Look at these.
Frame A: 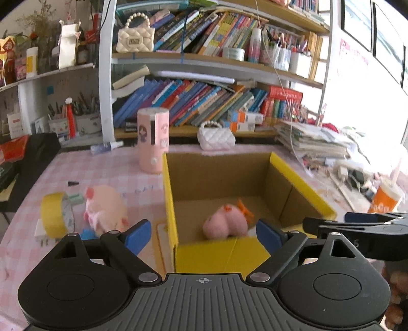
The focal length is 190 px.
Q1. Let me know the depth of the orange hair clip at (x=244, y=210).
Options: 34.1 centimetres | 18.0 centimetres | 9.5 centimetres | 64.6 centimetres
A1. 34.1 centimetres

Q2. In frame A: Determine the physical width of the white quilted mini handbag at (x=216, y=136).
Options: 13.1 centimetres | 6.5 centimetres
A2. 13.1 centimetres

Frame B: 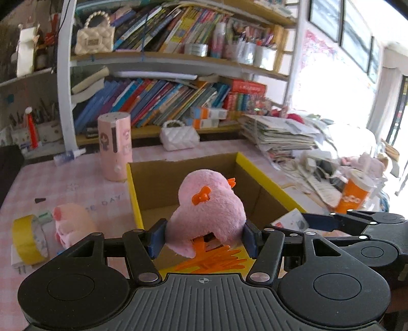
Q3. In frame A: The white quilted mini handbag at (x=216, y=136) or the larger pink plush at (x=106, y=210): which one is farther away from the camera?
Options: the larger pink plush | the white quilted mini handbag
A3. the white quilted mini handbag

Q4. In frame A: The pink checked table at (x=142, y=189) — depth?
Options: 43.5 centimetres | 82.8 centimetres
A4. 43.5 centimetres

